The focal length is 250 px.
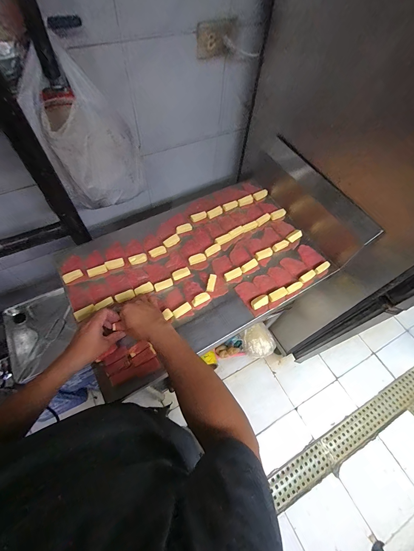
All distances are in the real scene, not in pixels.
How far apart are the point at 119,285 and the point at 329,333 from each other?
2.623ft

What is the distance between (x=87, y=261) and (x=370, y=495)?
5.544 ft

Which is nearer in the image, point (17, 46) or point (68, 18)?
point (68, 18)

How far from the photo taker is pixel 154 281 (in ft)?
2.173

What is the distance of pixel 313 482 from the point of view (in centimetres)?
116.7

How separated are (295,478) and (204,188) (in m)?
1.467

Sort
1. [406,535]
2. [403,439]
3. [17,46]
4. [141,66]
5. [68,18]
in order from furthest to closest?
1. [403,439]
2. [406,535]
3. [141,66]
4. [17,46]
5. [68,18]

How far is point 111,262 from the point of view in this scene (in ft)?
2.190

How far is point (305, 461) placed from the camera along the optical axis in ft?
4.121

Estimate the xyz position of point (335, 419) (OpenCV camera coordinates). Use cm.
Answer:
(69.8, 78.6, 135.3)

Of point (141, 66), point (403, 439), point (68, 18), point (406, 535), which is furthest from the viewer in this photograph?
point (403, 439)

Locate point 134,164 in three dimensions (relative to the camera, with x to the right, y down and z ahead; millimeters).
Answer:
(-207, -320, 713)

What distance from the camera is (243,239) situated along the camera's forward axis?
746 millimetres

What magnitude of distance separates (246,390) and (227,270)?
1013 millimetres

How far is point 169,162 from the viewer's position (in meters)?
0.976

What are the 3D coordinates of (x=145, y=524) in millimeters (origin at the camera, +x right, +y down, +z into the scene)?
(-48, 194, 194)

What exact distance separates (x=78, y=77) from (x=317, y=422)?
67.27 inches

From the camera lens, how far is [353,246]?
68.2 cm

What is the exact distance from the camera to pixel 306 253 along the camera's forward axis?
743mm

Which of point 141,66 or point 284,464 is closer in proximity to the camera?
point 141,66

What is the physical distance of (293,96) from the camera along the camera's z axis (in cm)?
73.2

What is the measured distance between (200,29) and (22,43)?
446 mm

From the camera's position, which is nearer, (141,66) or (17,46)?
(17,46)
